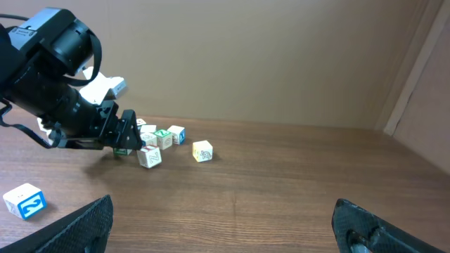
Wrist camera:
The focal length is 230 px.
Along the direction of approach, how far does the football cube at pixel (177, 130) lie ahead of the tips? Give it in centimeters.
The football cube at pixel (177, 130): 37.2 centimeters.

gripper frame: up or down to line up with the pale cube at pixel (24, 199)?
Move the gripper down.

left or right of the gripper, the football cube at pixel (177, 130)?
Left, judging by the image.

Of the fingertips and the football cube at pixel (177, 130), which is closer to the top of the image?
The football cube at pixel (177, 130) is nearer the top of the image than the fingertips.

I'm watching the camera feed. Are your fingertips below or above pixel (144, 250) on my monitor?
The fingertips appear above pixel (144, 250) in the image.

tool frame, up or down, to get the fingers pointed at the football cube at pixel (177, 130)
Move down.

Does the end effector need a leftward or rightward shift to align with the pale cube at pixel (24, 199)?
Easy: left.

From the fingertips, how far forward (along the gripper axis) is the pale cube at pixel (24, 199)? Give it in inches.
About 5.9 inches along the axis.

